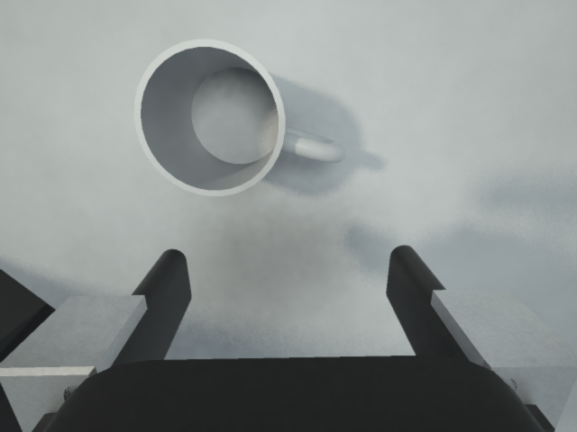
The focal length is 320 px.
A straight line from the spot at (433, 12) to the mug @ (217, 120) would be 15.4 cm long.
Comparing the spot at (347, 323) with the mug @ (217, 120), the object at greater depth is the spot at (347, 323).
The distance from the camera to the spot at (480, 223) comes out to 24.9 cm.
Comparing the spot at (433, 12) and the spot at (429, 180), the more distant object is the spot at (429, 180).
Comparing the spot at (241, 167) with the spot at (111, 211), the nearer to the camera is the spot at (241, 167).
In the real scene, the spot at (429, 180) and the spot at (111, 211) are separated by 24.2 cm, point to point.
